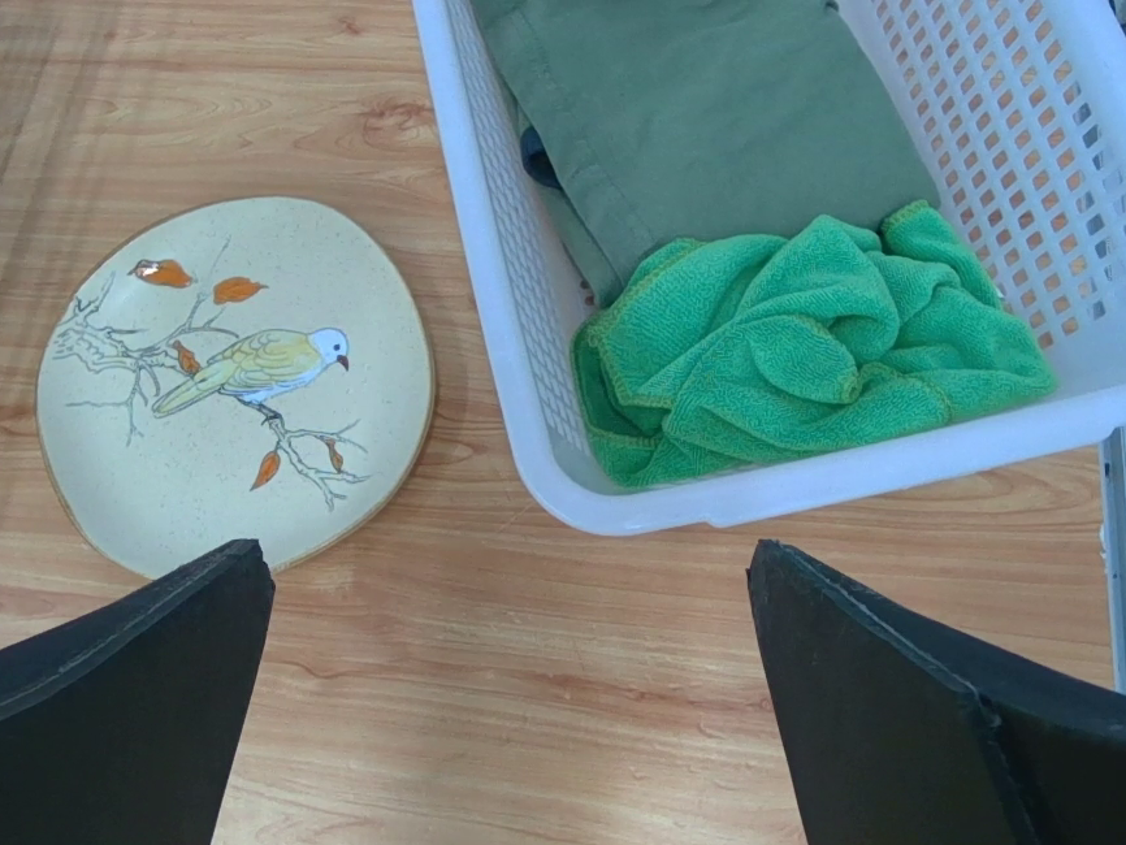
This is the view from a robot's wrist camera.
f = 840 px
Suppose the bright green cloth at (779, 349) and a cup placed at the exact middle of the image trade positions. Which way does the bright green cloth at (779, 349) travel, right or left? left
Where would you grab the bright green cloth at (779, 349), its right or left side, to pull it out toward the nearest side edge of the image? right
